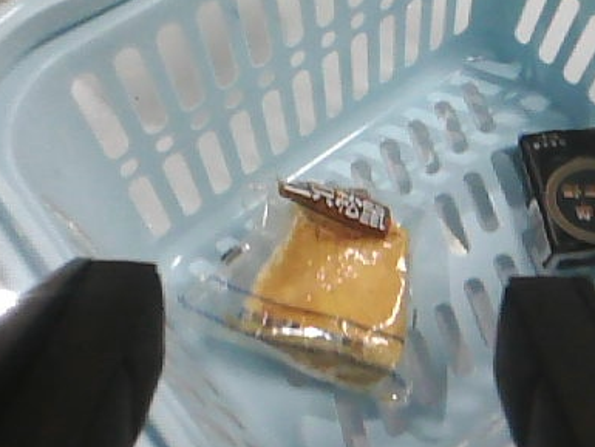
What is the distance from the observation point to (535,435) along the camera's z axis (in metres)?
0.095

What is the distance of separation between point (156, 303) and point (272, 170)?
1.013ft

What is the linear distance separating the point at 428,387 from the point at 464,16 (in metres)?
0.209

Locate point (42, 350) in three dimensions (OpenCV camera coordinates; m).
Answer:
(-0.030, 0.015, 0.094)

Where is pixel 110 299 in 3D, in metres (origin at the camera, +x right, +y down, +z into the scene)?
(-0.025, 0.010, 0.106)

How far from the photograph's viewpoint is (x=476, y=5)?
42.3 cm

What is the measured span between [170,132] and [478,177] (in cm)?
17.7

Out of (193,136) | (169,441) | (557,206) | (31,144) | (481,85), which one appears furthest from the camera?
(481,85)

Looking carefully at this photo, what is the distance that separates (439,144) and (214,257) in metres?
0.143

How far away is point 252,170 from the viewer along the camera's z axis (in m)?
0.409

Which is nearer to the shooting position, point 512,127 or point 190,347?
point 190,347

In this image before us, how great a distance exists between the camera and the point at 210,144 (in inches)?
14.57

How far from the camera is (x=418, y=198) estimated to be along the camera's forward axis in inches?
16.43

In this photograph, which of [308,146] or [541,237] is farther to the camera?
[308,146]

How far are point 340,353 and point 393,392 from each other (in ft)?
0.160

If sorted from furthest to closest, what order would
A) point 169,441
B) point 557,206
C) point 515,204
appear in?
point 515,204
point 557,206
point 169,441

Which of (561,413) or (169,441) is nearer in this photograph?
(561,413)

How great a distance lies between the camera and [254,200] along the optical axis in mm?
422

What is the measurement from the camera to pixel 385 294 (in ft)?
1.140

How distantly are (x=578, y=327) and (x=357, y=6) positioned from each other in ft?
0.944

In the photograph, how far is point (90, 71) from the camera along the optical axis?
28.5 cm

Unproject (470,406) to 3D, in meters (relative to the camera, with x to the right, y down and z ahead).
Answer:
(0.082, 0.086, 0.368)

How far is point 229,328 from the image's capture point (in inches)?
14.47
